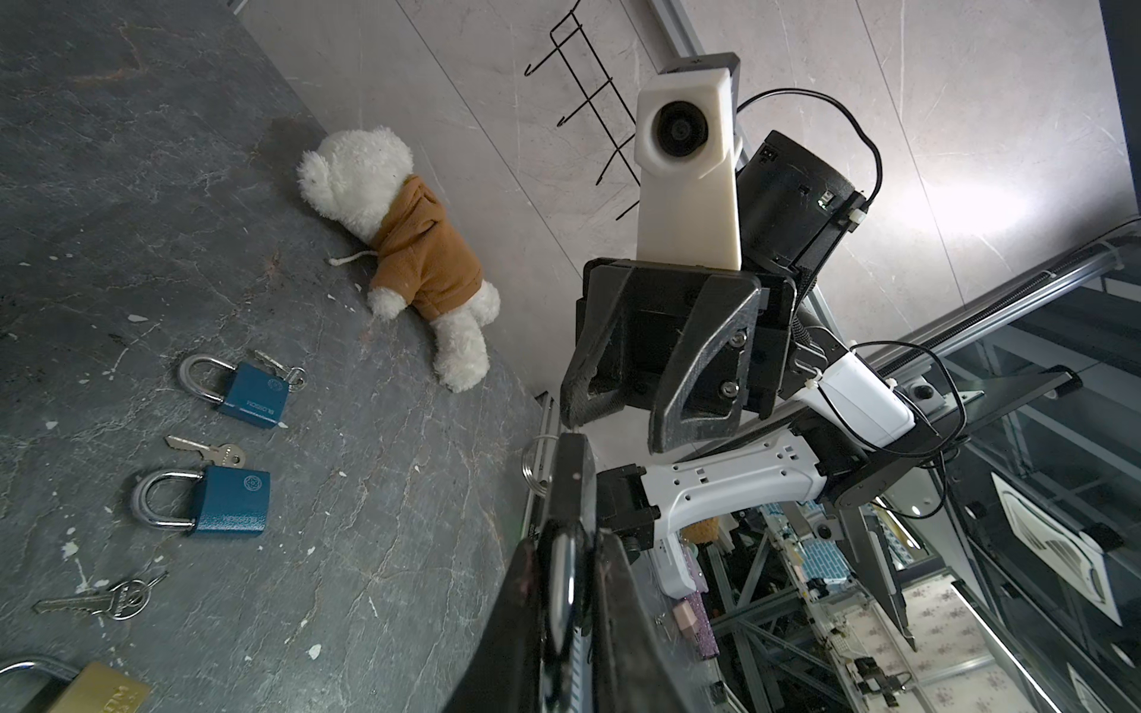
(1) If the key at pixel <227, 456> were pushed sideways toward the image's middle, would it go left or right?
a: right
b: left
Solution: a
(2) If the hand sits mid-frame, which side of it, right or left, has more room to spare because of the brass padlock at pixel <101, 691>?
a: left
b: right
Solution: b
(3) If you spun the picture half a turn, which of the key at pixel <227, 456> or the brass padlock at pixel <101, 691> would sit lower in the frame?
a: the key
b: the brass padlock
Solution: a
